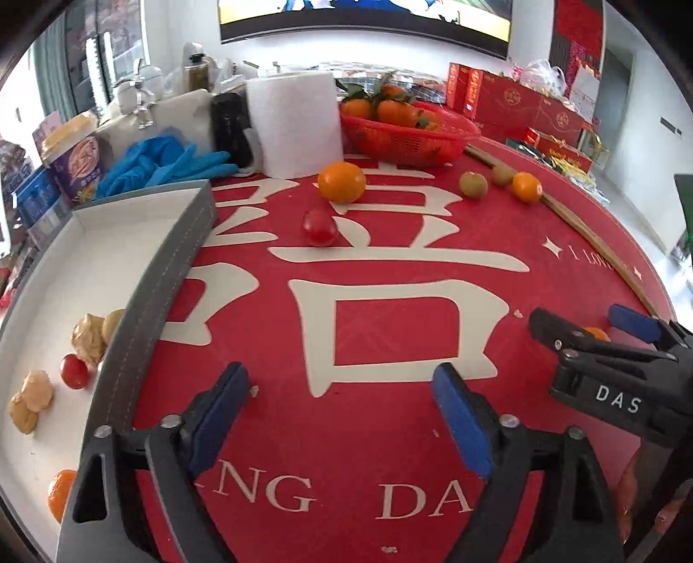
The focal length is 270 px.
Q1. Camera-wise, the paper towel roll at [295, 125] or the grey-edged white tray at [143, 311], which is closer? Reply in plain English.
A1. The grey-edged white tray is nearer.

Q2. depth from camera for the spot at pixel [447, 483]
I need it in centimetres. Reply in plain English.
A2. 8.8 cm, roughly.

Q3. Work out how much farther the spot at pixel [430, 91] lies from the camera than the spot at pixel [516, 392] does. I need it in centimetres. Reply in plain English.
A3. 100.8 cm farther.

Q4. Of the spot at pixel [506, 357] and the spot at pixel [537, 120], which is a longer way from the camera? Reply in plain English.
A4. That's the spot at pixel [537, 120].

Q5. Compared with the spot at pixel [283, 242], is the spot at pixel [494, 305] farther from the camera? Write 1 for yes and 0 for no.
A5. 0

